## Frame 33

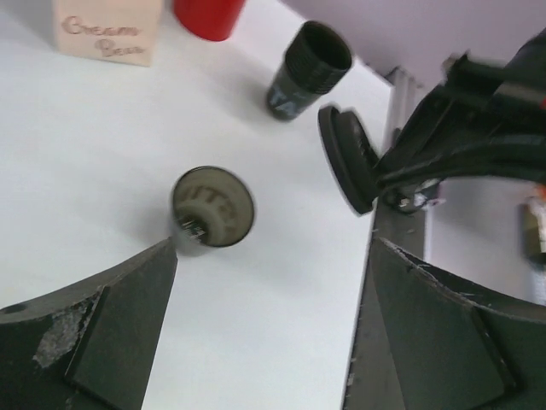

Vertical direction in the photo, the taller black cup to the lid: down.
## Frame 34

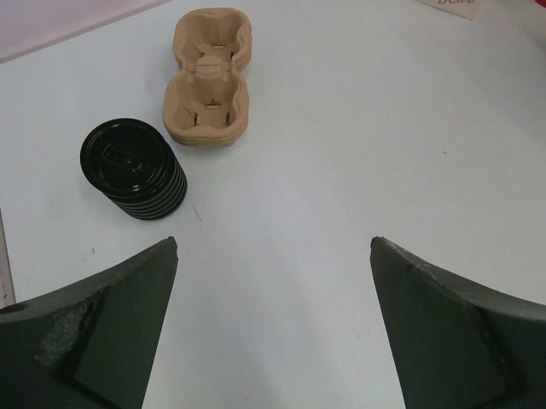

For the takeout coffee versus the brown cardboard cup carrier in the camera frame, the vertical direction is down.
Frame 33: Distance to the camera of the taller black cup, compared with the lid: farther.
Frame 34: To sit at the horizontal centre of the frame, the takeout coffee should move right.
